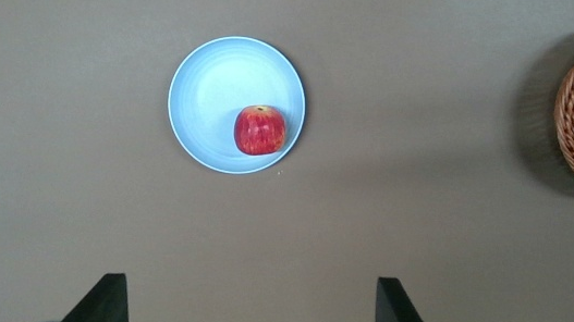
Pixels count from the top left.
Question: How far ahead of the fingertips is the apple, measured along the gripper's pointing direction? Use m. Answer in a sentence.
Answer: That'd be 0.413 m.

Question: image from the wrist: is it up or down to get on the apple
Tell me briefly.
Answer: Direction: up.

